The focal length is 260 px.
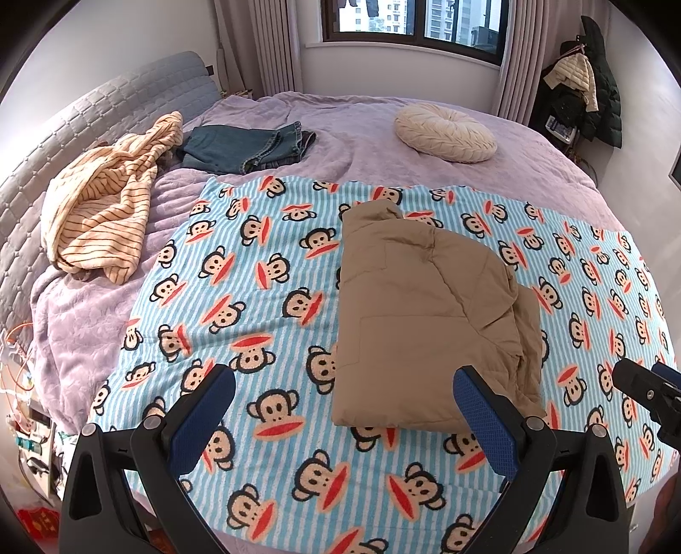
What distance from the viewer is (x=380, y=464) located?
29.0cm

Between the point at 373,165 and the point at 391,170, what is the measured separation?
55mm

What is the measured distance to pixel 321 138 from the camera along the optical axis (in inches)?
32.59

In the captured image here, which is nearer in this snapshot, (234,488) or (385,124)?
(234,488)

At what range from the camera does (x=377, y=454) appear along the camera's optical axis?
30.0cm

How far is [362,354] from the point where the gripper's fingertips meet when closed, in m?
0.173

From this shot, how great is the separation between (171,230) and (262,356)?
0.420 meters

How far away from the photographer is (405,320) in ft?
1.002

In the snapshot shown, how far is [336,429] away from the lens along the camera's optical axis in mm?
327

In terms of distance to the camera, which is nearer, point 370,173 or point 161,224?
point 161,224

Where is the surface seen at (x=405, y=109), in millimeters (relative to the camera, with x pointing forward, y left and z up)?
(750, -219, 639)

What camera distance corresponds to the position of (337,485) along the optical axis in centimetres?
27.1

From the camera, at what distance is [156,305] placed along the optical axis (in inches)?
16.18

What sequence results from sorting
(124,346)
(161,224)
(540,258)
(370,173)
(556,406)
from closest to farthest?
(556,406) < (124,346) < (540,258) < (161,224) < (370,173)

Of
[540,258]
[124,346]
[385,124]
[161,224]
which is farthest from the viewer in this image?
[385,124]

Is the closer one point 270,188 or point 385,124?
point 270,188

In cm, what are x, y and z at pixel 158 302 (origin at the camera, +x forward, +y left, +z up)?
(41.5, 35.5, -2.2)

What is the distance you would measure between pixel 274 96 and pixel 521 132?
1.364 metres

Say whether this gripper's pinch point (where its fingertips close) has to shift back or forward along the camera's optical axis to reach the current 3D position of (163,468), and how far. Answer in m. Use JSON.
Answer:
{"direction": "back", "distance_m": 0.085}

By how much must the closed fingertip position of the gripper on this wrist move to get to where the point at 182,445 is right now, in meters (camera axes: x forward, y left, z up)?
(-0.069, 0.051, -0.014)

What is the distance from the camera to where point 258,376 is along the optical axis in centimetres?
36.8

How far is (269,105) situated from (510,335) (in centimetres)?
138.5

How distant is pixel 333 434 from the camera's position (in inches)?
12.67

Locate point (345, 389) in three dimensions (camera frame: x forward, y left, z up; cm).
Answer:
(28.8, -0.2, -11.2)

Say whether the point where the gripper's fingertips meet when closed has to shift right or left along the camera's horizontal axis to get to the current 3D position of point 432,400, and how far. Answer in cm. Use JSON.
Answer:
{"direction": "right", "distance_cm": 9.4}

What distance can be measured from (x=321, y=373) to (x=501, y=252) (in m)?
0.443

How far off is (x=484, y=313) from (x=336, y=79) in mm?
1923
